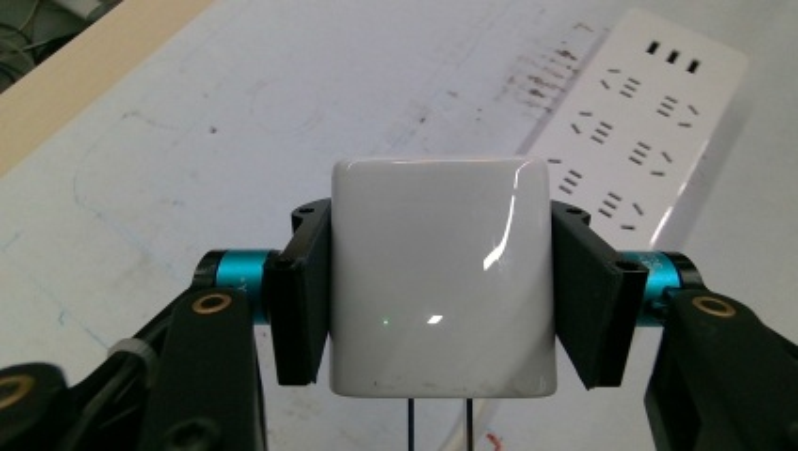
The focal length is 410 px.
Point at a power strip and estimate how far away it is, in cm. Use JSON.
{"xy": [622, 141], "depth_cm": 24.8}
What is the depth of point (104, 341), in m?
0.239
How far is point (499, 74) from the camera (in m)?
0.304
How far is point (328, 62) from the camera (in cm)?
31.3
